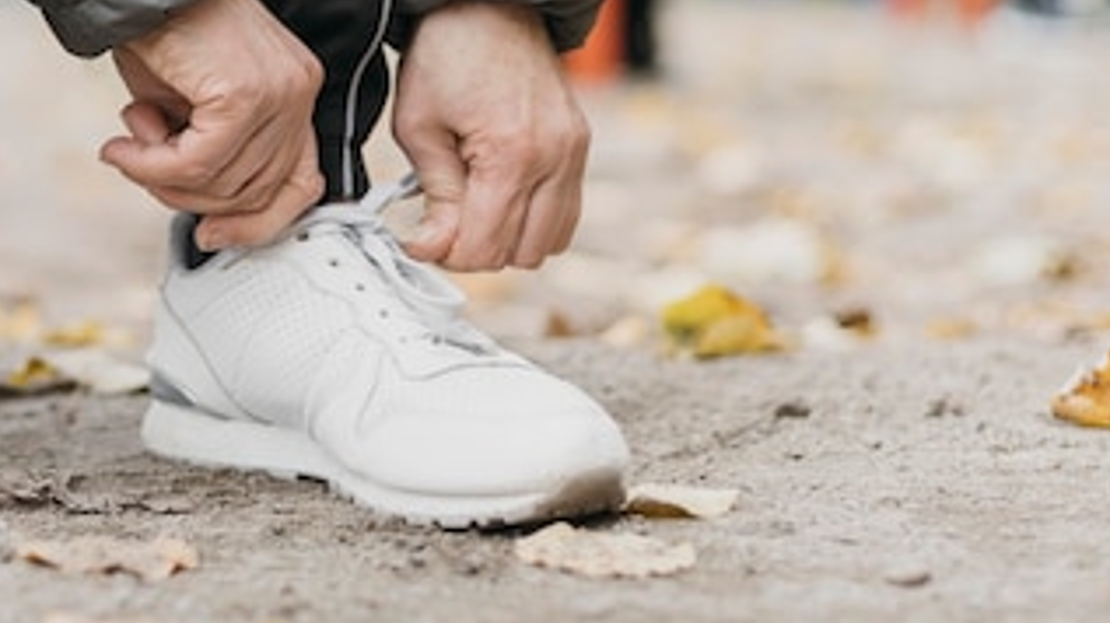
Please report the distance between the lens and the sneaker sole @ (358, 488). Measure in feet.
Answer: 6.2 feet
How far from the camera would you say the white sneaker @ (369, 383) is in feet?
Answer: 6.2 feet
